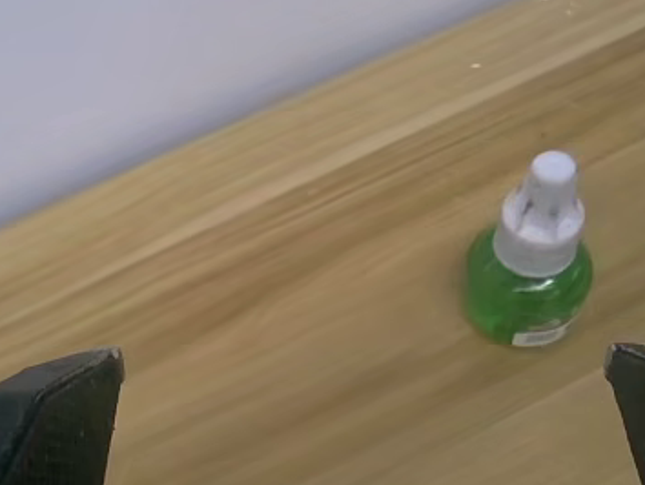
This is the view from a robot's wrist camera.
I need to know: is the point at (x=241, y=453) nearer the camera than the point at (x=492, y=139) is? yes
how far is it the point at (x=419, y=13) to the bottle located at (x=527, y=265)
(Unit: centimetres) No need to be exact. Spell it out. nineteen centimetres
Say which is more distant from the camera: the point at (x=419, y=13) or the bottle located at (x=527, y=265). the point at (x=419, y=13)
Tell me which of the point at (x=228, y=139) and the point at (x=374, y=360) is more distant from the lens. the point at (x=228, y=139)
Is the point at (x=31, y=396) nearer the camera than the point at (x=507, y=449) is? yes
